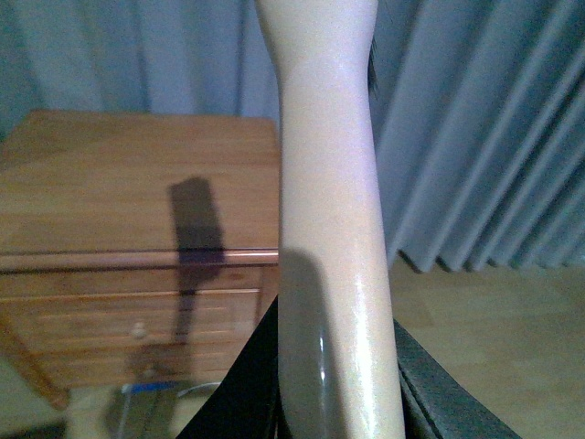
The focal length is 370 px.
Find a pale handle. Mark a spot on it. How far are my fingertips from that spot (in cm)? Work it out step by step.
Where the fingertips would meet: pixel (320, 305), depth ~ 10.0 cm
Pale handle: pixel (329, 183), depth ~ 7.9 cm
Ahead = object depth - fingertip depth = 7.9 - 10.0 = -2.1 cm
Right of the fingertips ~ 0.0 cm
Down from the fingertips ~ -3.1 cm
Total distance = sqrt(ahead**2 + right**2 + down**2) = sqrt((-2.1)**2 + 0.0**2 + (-3.1)**2) = 3.7 cm
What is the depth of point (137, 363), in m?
0.60
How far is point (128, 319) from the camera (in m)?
0.52
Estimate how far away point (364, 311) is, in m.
0.07
